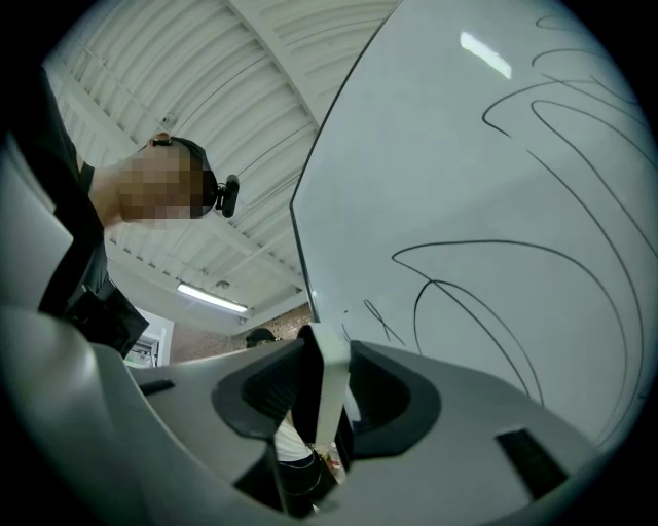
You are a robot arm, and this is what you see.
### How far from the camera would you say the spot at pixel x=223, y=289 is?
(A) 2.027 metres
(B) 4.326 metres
(A)

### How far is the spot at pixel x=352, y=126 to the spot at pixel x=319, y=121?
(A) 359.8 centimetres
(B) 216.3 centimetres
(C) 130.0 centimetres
(C)

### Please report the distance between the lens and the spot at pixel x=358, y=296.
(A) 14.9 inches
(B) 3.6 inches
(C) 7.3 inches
(C)

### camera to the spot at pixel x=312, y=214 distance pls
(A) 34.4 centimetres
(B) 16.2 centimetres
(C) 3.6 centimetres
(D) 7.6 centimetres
(A)

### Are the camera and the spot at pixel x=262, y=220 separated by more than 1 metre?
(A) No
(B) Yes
(B)

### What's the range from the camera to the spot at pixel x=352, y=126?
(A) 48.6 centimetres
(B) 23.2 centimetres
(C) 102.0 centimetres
(B)

